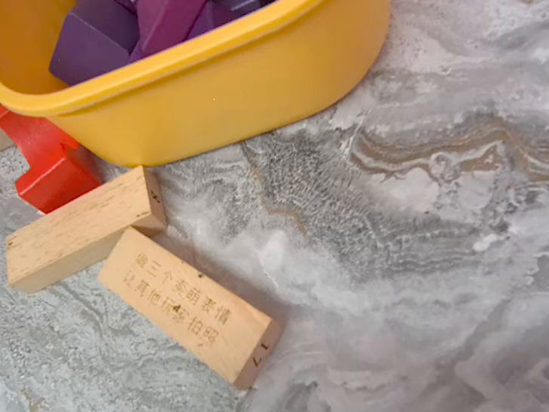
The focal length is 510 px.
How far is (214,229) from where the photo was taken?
0.209 m

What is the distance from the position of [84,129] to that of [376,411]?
0.140 metres

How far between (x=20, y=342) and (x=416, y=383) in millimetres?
168

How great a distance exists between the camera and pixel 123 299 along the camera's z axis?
0.190 m

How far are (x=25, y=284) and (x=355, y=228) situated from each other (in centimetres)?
14.5

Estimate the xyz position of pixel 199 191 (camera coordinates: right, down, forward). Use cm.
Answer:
(-3.3, -0.5, 21.9)

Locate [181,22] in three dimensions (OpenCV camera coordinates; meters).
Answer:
(-0.037, -0.065, 0.203)

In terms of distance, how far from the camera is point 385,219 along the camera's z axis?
7.42 inches

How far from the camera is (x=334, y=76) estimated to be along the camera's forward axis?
7.64 inches

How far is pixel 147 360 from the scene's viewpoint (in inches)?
7.57

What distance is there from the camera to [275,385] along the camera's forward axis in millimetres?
174

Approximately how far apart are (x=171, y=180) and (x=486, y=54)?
13.1 cm

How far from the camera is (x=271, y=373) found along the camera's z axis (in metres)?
0.176

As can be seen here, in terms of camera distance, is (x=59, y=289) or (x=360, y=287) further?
(x=59, y=289)

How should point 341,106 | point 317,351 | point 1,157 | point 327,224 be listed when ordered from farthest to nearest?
point 1,157
point 341,106
point 327,224
point 317,351

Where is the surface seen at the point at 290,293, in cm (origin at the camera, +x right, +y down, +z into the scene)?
(0.5, 3.1, 18.7)

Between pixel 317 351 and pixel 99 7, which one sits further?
pixel 99 7

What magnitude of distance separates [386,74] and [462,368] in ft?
0.362

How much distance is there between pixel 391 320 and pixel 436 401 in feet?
0.090

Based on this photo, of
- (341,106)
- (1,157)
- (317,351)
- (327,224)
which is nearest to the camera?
(317,351)

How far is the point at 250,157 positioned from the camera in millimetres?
218

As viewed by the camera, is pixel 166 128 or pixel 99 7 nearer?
pixel 166 128

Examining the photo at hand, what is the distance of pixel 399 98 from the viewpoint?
208mm
